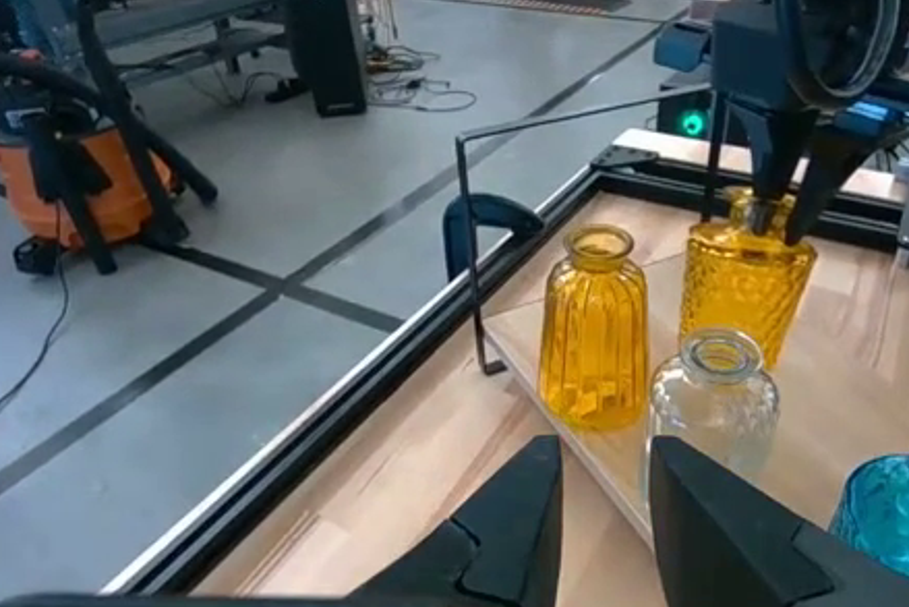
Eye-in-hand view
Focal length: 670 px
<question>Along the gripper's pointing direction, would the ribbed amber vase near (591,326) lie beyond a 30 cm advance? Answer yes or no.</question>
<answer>No.</answer>
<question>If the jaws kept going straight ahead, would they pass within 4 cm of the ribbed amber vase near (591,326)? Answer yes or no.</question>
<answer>No.</answer>
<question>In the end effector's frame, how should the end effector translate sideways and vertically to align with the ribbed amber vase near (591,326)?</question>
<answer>Right 0.9 cm, then down 5.5 cm.</answer>
